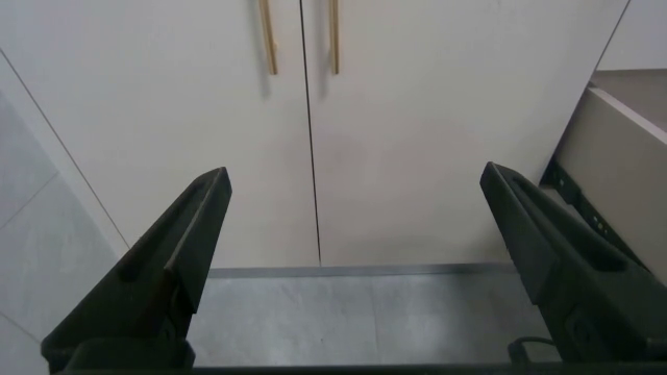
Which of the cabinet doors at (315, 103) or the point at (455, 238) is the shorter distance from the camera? cabinet doors at (315, 103)
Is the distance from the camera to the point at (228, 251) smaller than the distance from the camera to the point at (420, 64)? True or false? False.
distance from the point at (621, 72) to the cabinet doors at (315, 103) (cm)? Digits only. 42.7
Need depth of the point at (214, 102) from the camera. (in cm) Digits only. 48.2
